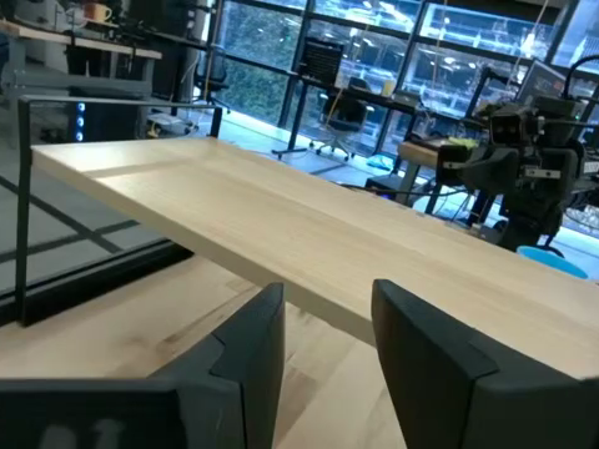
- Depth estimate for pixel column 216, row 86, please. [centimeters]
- Estimated at 481.1 cm.
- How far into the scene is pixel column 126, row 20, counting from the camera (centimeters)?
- The camera is 344.2 cm from pixel column 126, row 20.
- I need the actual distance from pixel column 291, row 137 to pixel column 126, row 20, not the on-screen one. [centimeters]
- Somewhere around 204.1 cm.
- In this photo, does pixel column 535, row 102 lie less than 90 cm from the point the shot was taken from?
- yes
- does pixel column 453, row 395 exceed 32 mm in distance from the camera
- yes
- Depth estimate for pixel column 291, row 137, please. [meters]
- 4.733 m.
